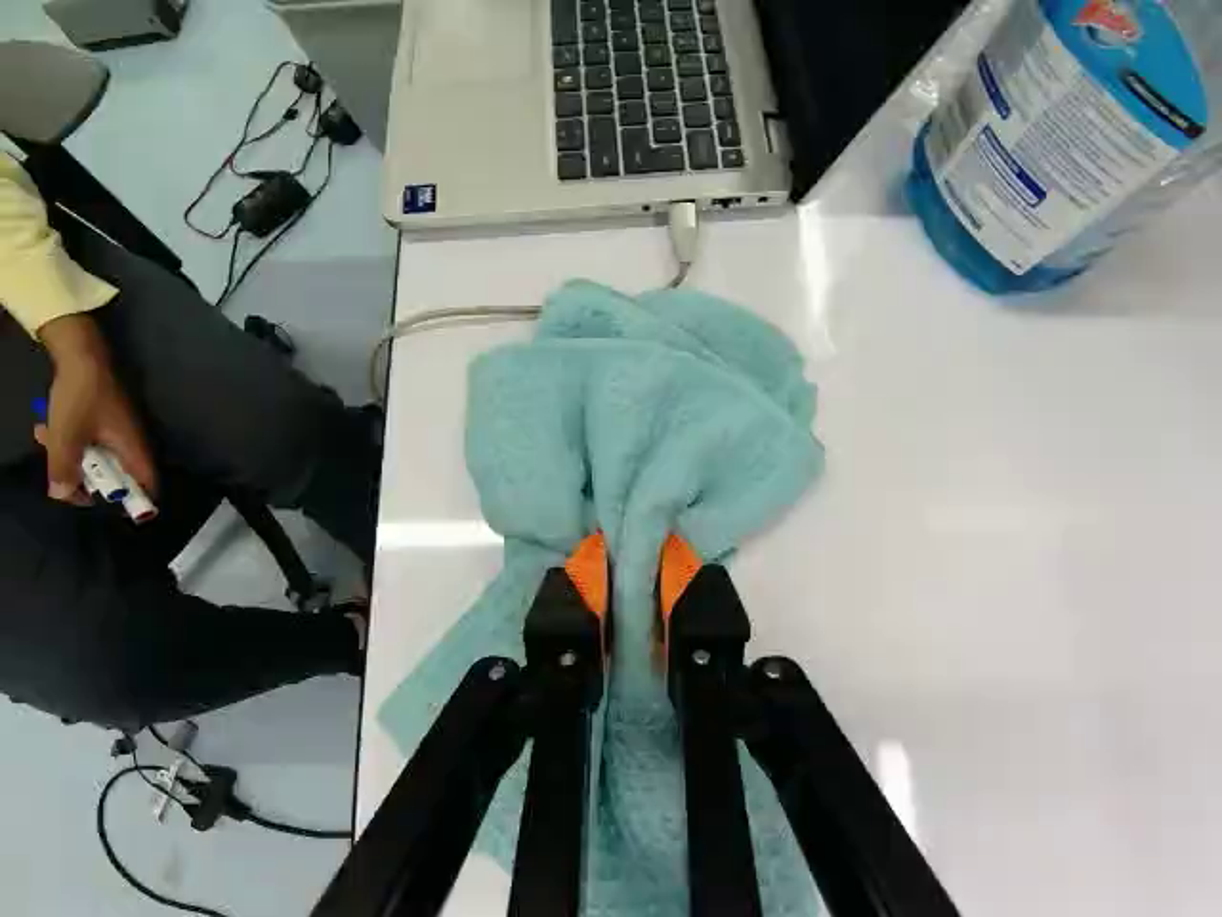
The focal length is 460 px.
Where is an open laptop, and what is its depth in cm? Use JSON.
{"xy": [573, 115], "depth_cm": 25.8}
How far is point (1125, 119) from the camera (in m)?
0.154
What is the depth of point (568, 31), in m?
0.273
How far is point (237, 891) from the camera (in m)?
0.833
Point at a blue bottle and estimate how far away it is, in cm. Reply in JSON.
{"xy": [1060, 144], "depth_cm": 17.5}
